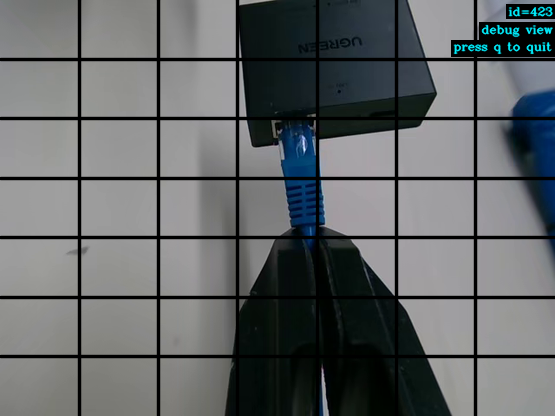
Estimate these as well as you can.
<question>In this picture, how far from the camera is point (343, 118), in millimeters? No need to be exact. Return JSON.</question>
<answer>{"value_mm": 107}</answer>
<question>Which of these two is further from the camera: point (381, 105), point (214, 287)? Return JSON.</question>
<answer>{"value": "point (214, 287)"}</answer>
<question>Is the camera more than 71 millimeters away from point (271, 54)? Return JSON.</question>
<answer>{"value": true}</answer>
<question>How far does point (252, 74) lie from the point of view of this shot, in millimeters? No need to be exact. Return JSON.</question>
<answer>{"value_mm": 105}</answer>
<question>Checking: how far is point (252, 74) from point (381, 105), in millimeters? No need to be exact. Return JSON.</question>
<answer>{"value_mm": 41}</answer>
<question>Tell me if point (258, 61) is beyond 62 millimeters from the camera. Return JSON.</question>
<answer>{"value": true}</answer>
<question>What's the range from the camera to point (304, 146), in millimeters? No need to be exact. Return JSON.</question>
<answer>{"value_mm": 103}</answer>
